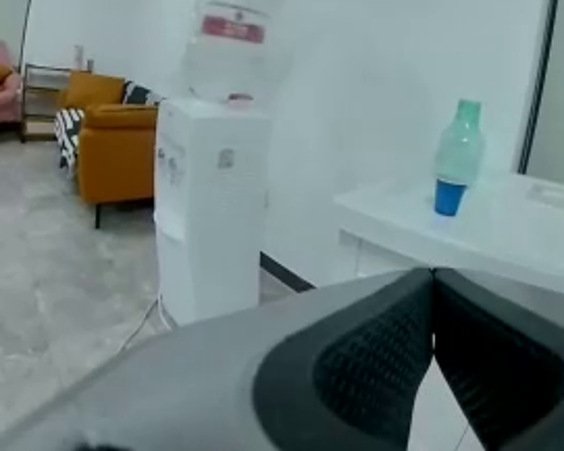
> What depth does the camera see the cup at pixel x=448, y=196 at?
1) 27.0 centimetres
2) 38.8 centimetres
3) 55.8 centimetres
3)
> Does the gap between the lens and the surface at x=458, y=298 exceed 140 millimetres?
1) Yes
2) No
2)
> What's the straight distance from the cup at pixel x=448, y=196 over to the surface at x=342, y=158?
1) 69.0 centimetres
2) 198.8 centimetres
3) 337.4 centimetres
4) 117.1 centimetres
1)
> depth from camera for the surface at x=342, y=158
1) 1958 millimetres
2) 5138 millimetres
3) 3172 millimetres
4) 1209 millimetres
4)
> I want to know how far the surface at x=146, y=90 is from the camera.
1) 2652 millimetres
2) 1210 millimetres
1)
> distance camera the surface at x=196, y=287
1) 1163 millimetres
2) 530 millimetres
1)
